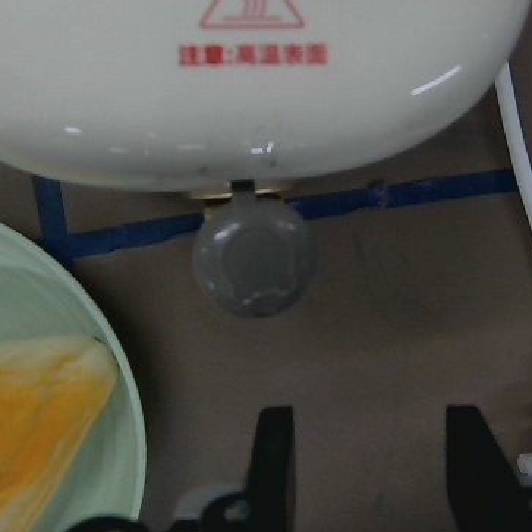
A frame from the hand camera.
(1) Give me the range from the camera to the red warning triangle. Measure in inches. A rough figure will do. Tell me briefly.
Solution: That's 5 inches.
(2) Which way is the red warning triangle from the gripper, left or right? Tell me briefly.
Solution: Pretty sure it's left.
